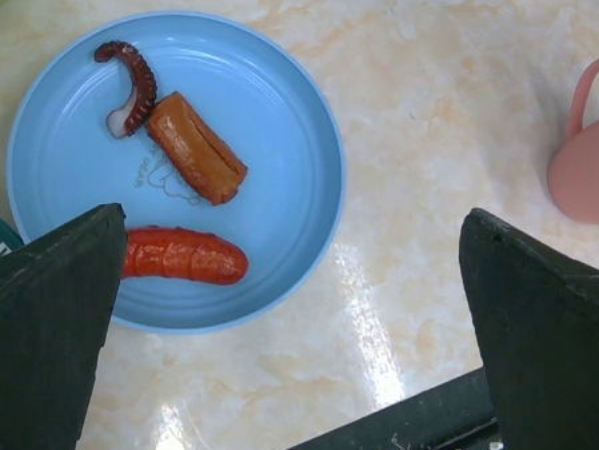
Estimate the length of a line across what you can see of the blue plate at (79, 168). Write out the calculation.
True size ≈ 19.9 cm
Opposite edges: (56, 58), (305, 278)
Size in the image = √((305 − 56)² + (278 − 58)²) = 332 px
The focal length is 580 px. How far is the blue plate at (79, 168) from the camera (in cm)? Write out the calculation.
Distance = focal length × true size ÷ size in the image = 580 × 19.9 ÷ 332 = 34.8 cm
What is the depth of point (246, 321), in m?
0.33
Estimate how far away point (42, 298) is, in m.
0.10
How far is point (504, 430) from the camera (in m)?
0.12
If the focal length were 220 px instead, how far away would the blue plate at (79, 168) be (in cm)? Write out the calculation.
Distance = focal length × true size ÷ size in the image = 220 × 19.9 ÷ 332 = 13.2 cm
